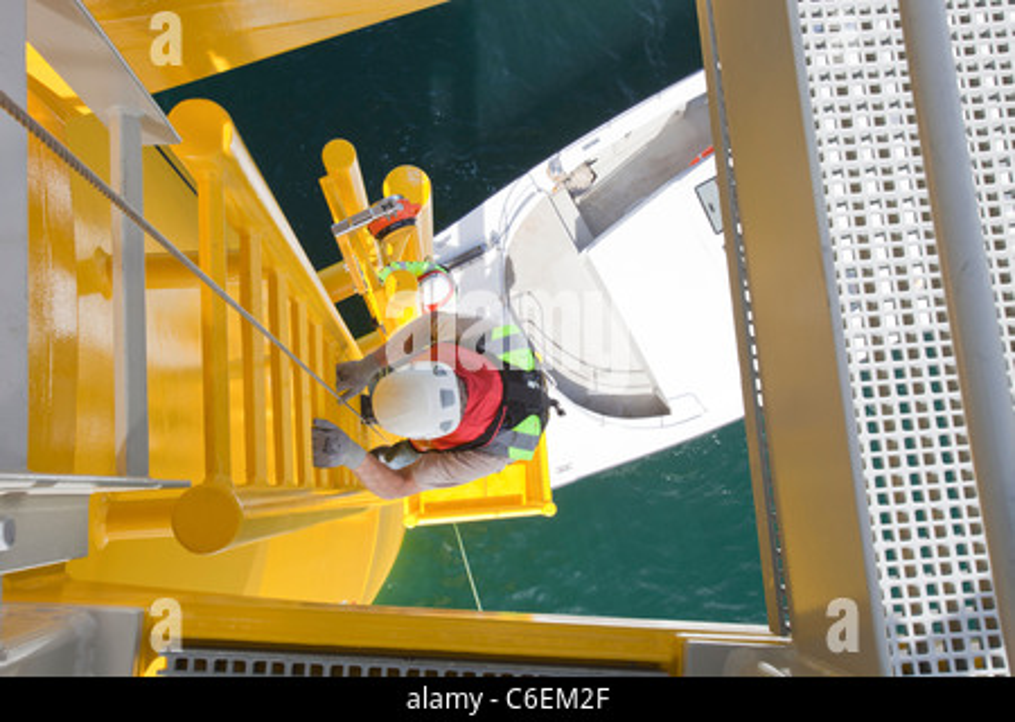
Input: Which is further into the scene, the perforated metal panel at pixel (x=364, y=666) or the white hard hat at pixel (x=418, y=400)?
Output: the white hard hat
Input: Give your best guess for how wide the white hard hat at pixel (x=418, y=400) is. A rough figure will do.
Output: roughly 0.2 m
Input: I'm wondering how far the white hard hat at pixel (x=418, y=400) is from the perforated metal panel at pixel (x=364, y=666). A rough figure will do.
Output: roughly 0.9 m
